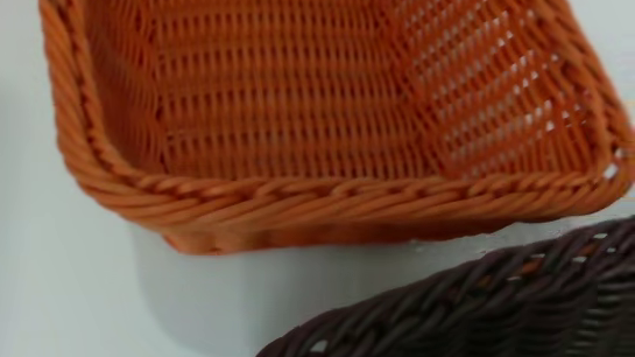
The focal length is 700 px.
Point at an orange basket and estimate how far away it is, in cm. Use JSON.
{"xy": [336, 61], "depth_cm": 35.3}
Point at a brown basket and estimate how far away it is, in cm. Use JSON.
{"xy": [512, 345], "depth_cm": 24.1}
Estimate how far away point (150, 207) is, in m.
0.201
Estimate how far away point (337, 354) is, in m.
0.200
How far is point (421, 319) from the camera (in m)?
0.208
